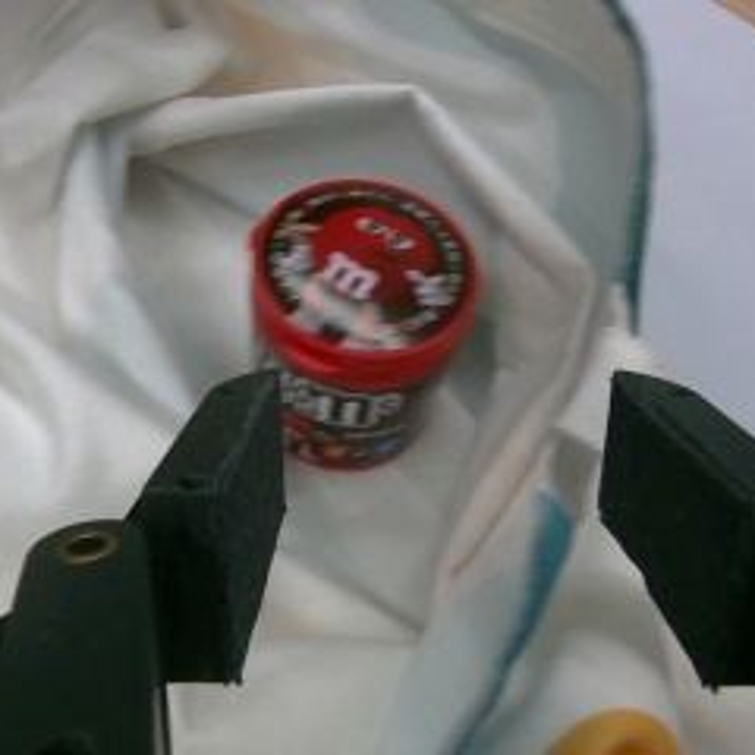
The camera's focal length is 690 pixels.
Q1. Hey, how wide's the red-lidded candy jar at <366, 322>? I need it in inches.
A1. about 2.3 in

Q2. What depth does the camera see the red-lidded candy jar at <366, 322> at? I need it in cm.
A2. about 17.7 cm

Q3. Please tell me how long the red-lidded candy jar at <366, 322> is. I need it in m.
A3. about 0.091 m

